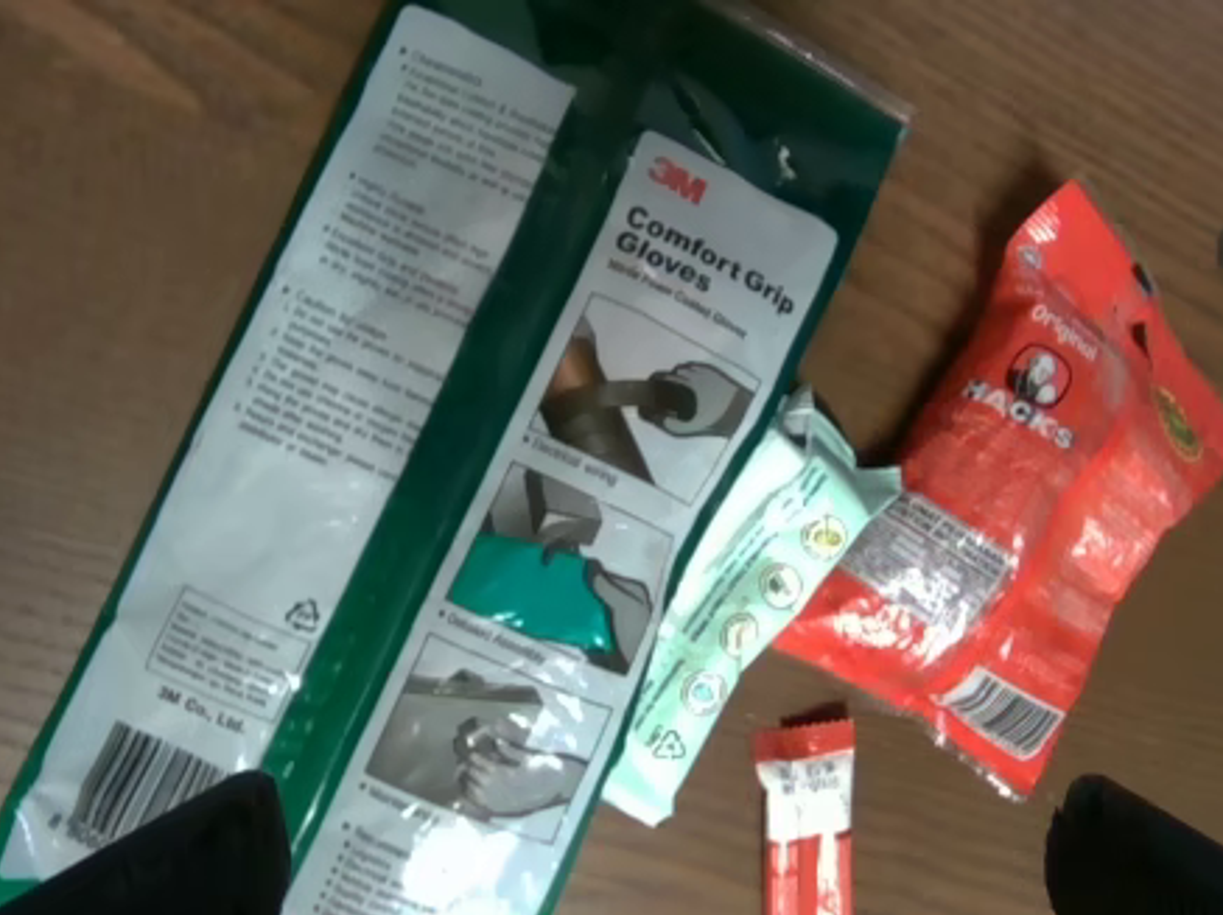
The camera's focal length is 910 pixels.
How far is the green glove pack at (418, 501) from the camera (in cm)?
22.9
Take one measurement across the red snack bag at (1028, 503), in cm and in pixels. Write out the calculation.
Physical size: about 15.3 cm
Edges: (903, 707), (1155, 297)
Size in pixels = sqrt((1155 - 903)^2 + (707 - 297)^2) = 481 px
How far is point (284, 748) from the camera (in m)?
0.226
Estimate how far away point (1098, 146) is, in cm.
30.5
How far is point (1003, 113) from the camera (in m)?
0.294
